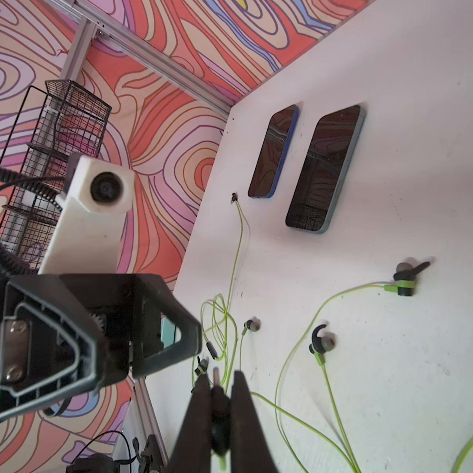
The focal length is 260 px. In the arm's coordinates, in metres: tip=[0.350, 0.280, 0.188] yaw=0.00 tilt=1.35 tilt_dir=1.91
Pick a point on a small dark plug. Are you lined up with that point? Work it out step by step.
Small dark plug: pixel (219, 405)
Going straight down, the gripper lands at: (450, 429)
Gap right in the image ≈ 0.011 m, ignoring height (the point only appears left of the landing spot because of the viewpoint)
Gap up in the image ≈ -0.008 m, ignoring height (the point only appears above the landing spot because of the viewpoint)
Image right, in the arm's axes = (cos(yaw), sin(yaw)) = (cos(0.00), sin(0.00)) = (1.000, 0.000)
Image up, in the arm's axes = (-sin(yaw), cos(yaw)) = (0.000, 1.000)
Move = gap right × image right + gap up × image up = 0.011 × (1.000, 0.000) + (-0.008) × (0.000, 1.000) = (0.011, -0.008) m
Goal = tip + move = (0.350, 0.280) + (0.011, -0.008) = (0.361, 0.272) m
Length of the move = √(0.011² + (-0.008)²) = 0.014 m
Lined up (within 0.02 m)? 0.014 < 0.02, so yes
